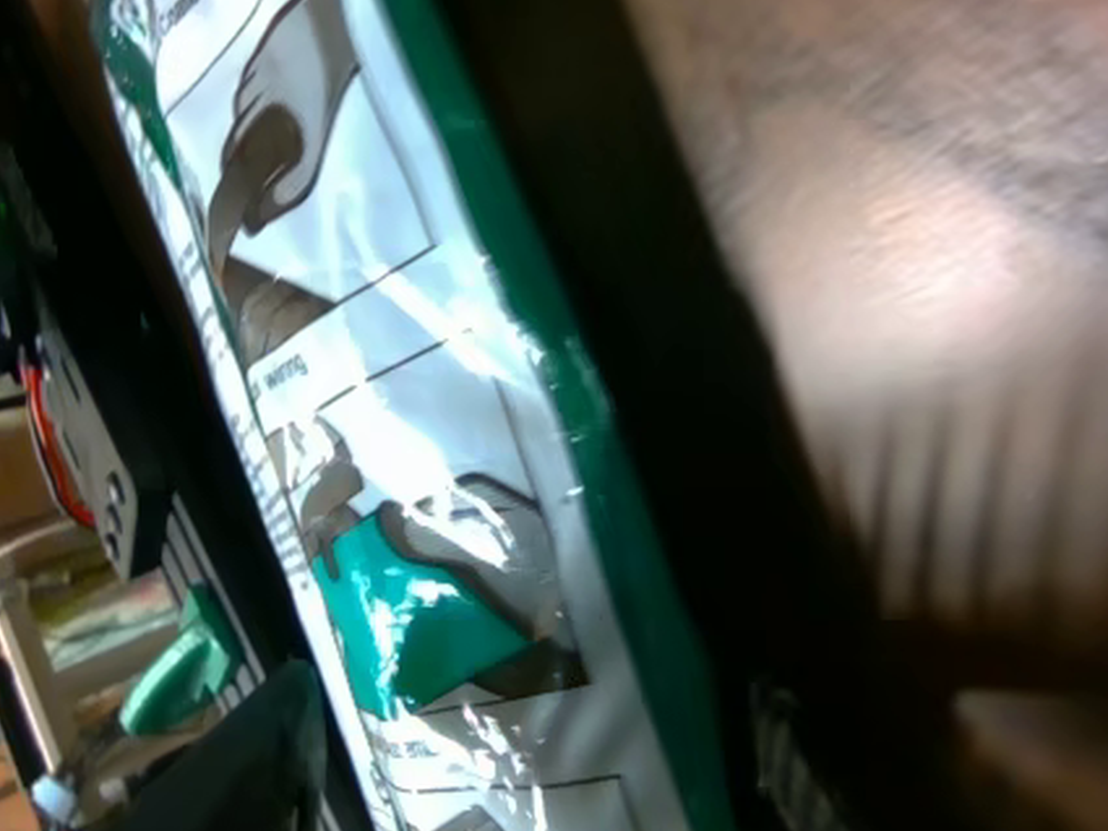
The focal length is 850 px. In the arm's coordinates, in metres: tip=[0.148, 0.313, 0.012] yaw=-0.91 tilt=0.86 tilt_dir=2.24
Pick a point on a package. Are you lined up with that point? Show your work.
Package: pixel (512, 668)
Where the gripper would land if it went straight down: (507, 728)
Gap right in the image ~ 0.000 m
Gap up in the image ~ 0.009 m
Image right, in the arm's axes = (cos(yaw), sin(yaw)) = (cos(-0.91), sin(-0.91)) = (0.614, -0.790)
Image up, in the arm's axes = (-sin(yaw), cos(yaw)) = (0.790, 0.614)
Move = gap right * image right + gap up * image up = 0.000 * (0.614, -0.790) + 0.009 * (0.790, 0.614) = (0.007, 0.006) m
Target = tip + move = (0.148, 0.313) + (0.007, 0.006) = (0.155, 0.319) m
Length of the move = sqrt(0.007**2 + 0.006**2) = 0.009 m
Lined up (within 0.02 m)? 0.009 < 0.02, so yes
